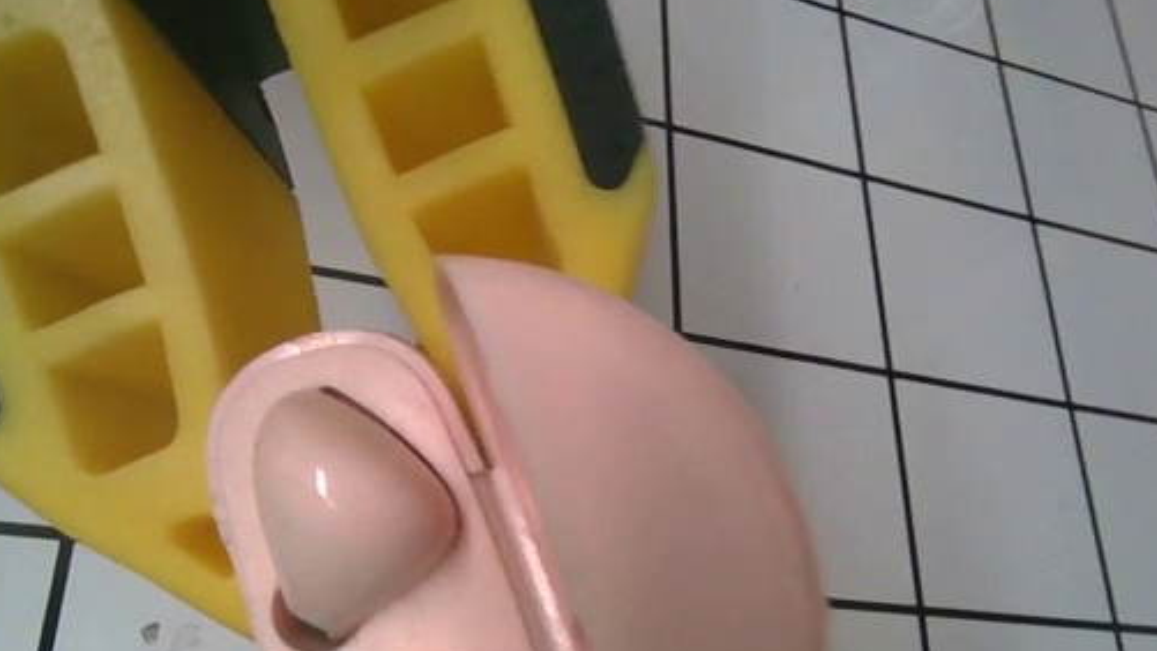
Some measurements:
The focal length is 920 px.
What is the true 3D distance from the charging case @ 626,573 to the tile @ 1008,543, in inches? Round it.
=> 15
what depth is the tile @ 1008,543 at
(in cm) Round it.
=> 37
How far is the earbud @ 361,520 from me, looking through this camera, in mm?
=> 61
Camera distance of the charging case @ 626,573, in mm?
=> 53
